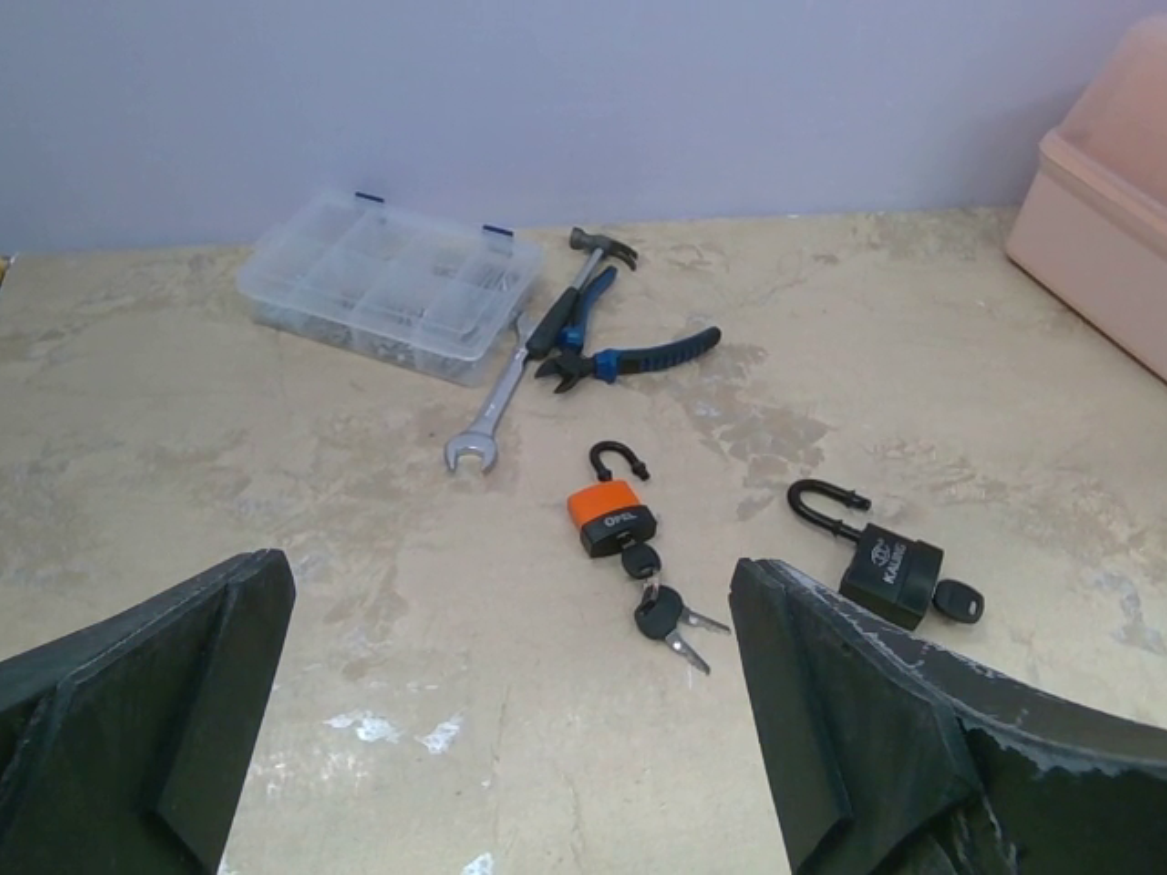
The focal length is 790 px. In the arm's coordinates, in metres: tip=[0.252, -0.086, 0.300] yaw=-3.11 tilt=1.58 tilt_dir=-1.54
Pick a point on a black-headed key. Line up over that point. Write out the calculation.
Black-headed key: pixel (956, 600)
Where the gripper would land: below the picture
Offset right in the picture ≈ 0.259 m
Offset up in the picture ≈ 0.158 m
Picture right, in the arm's axes = (cos(yaw), sin(yaw)) = (cos(-3.11), sin(-3.11)) = (-1.000, -0.032)
Picture up, in the arm's axes = (-sin(yaw), cos(yaw)) = (0.032, -1.000)
Move = offset right * picture right + offset up * picture up = 0.259 * (-1.000, -0.032) + 0.158 * (0.032, -1.000) = (-0.254, -0.166) m
New position = tip + move = (0.252, -0.086) + (-0.254, -0.166) = (-0.002, -0.252) m
Distance to move = sqrt((-0.254)^2 + (-0.166)^2) = 0.303 m
Lined up to begin with (within 0.02 m)? 0.303 >= 0.02, so no
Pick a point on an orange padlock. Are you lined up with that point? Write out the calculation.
Orange padlock: pixel (613, 518)
Where the gripper would land: below the picture
Offset right in the picture ≈ 0.057 m
Offset up in the picture ≈ 0.206 m
Picture right, in the arm's axes = (cos(yaw), sin(yaw)) = (cos(-3.11), sin(-3.11)) = (-1.000, -0.032)
Picture up, in the arm's axes = (-sin(yaw), cos(yaw)) = (0.032, -1.000)
Move = offset right * picture right + offset up * picture up = 0.057 * (-1.000, -0.032) + 0.206 * (0.032, -1.000) = (-0.050, -0.208) m
New position = tip + move = (0.252, -0.086) + (-0.050, -0.208) = (0.202, -0.294) m
Distance to move = sqrt((-0.050)^2 + (-0.208)^2) = 0.214 m
Lined up (within 0.02 m)? 0.214 >= 0.02, so no
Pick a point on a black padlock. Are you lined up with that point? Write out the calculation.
Black padlock: pixel (888, 571)
Where the gripper would land: below the picture
Offset right in the picture ≈ 0.219 m
Offset up in the picture ≈ 0.172 m
Picture right, in the arm's axes = (cos(yaw), sin(yaw)) = (cos(-3.11), sin(-3.11)) = (-1.000, -0.032)
Picture up, in the arm's axes = (-sin(yaw), cos(yaw)) = (0.032, -1.000)
Move = offset right * picture right + offset up * picture up = 0.219 * (-1.000, -0.032) + 0.172 * (0.032, -1.000) = (-0.213, -0.179) m
New position = tip + move = (0.252, -0.086) + (-0.213, -0.179) = (0.039, -0.265) m
Distance to move = sqrt((-0.213)^2 + (-0.179)^2) = 0.278 m
Lined up (within 0.02 m)? 0.278 >= 0.02, so no
